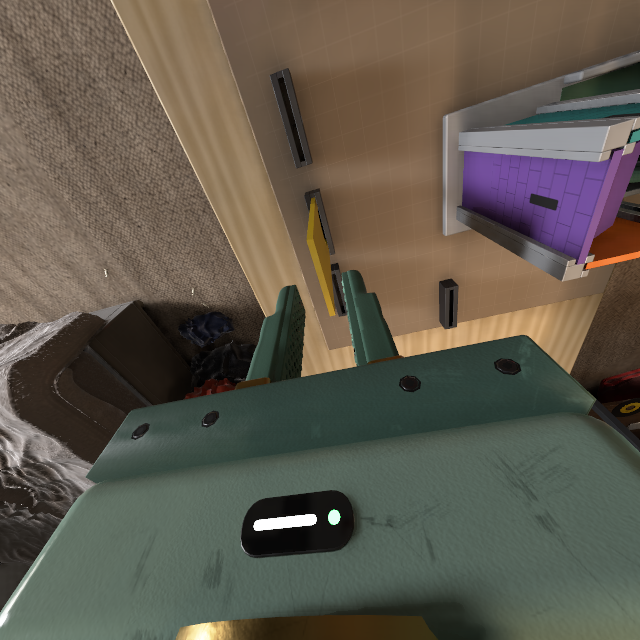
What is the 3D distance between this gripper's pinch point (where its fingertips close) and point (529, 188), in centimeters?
15.6

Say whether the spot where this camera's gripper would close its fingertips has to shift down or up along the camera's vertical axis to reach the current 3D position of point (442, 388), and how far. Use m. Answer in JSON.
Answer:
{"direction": "down", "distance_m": 0.031}

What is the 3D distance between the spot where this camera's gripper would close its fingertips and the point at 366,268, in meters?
0.181

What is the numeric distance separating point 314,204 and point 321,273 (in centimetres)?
9.7

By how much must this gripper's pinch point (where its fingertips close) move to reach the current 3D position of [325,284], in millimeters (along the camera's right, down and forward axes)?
(2, -7, 15)

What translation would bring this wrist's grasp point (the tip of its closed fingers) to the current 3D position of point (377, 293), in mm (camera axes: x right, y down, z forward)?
(75, -19, 186)

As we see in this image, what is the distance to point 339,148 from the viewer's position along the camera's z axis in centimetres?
24.4

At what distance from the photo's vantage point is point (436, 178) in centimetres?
26.0

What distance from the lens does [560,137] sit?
0.134 meters

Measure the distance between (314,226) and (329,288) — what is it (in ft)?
0.144

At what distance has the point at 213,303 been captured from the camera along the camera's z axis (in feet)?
4.250

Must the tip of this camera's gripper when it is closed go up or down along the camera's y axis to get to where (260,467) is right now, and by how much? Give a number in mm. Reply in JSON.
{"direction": "down", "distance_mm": 46}

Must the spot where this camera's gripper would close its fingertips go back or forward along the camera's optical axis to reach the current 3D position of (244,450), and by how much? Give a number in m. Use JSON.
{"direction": "back", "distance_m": 0.096}

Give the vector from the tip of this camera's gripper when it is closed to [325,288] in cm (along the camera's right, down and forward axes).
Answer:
(0.2, -0.5, 1.7)

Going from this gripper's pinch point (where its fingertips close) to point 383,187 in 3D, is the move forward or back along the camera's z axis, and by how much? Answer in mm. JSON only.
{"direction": "forward", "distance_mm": 112}

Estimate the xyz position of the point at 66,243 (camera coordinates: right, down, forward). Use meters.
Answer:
(-1.109, -0.335, 1.113)

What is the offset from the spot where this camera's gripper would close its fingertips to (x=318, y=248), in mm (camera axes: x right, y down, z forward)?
(-3, -31, 17)

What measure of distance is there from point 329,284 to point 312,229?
4.2 cm

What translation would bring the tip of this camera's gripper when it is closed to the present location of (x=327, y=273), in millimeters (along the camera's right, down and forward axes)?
(4, -19, 42)

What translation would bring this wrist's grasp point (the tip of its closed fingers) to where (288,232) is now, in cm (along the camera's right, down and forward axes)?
(-3.8, -8.4, 13.9)
